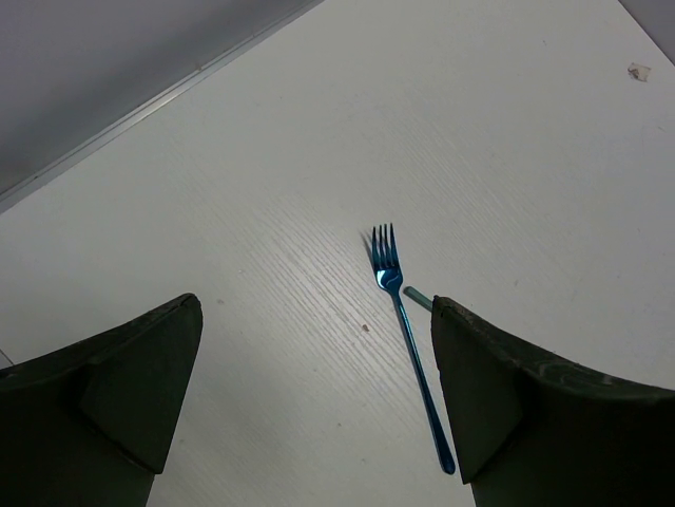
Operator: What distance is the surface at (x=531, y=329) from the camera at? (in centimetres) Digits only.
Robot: 38.1
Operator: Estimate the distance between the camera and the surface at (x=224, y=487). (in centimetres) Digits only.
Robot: 30.5
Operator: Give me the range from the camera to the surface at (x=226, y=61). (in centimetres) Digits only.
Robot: 36.6
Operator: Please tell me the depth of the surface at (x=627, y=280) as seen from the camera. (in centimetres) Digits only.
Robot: 41.5
